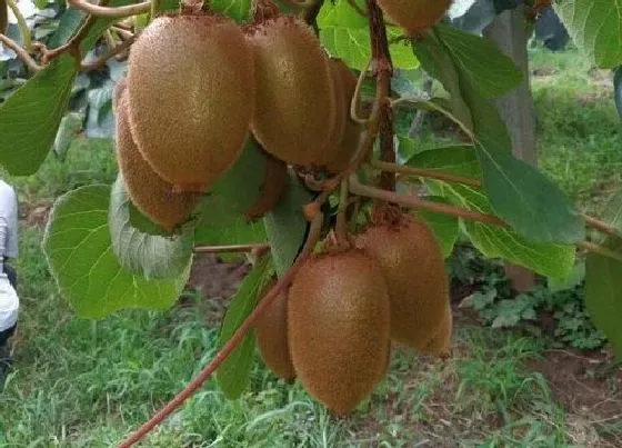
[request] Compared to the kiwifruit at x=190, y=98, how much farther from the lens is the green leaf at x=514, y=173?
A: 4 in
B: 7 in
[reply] A
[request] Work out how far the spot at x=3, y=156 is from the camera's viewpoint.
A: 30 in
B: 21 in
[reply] A
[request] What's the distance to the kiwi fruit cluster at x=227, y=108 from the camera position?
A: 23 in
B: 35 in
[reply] A
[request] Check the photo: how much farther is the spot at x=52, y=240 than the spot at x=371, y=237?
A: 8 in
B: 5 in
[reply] B
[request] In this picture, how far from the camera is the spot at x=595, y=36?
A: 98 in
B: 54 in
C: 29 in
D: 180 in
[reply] C
